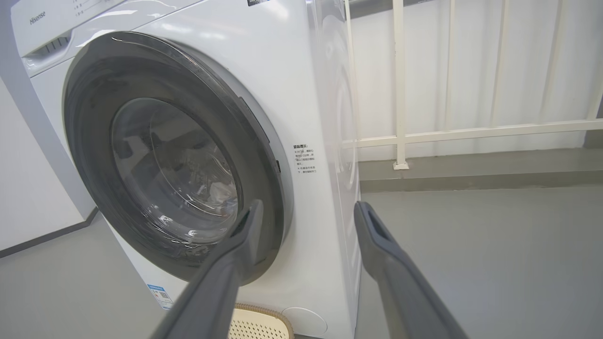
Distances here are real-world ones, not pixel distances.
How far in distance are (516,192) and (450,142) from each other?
0.339m

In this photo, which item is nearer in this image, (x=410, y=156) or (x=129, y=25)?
(x=129, y=25)

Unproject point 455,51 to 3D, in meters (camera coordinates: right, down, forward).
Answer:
(0.628, -0.490, 0.928)

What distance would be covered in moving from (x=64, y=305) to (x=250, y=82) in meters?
1.125

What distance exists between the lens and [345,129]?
0.515m

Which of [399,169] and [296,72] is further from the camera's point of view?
[399,169]

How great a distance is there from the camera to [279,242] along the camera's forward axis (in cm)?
36.6

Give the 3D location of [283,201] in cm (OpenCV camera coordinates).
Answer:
(-2.9, 4.8, 34.6)

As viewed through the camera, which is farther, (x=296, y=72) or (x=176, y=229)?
(x=176, y=229)

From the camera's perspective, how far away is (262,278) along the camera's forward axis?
47.9 centimetres

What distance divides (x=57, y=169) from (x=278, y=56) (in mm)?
1785

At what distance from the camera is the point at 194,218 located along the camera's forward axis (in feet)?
1.799

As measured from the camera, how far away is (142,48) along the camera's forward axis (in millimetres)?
295

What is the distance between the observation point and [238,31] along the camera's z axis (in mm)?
303

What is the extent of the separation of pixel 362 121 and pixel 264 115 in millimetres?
874

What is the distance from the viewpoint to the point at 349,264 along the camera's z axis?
47.7 centimetres

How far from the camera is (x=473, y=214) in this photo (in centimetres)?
86.6

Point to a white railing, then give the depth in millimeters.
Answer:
(424,136), 1050 millimeters
